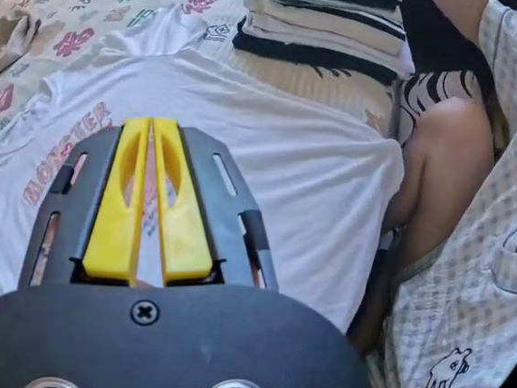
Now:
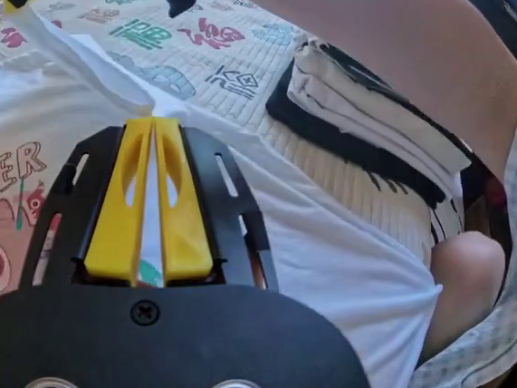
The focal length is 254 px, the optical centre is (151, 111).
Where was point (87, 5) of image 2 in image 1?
[106, 9]
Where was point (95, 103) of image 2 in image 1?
[130, 72]
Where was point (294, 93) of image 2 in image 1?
[246, 28]
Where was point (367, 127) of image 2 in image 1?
[302, 36]
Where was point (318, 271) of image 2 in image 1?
[265, 126]
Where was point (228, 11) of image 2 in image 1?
out of view
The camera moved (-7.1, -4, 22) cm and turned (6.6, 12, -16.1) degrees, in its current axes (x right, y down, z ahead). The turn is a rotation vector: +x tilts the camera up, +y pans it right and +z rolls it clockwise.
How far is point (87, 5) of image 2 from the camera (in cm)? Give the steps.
Match in image 1: (106, 9)
Lens distortion: too large to triangulate
Estimated depth ≈ 62.0 cm
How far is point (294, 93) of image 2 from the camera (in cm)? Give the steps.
Match in image 1: (246, 28)
Lens distortion: too large to triangulate
Estimated depth ≈ 31.1 cm
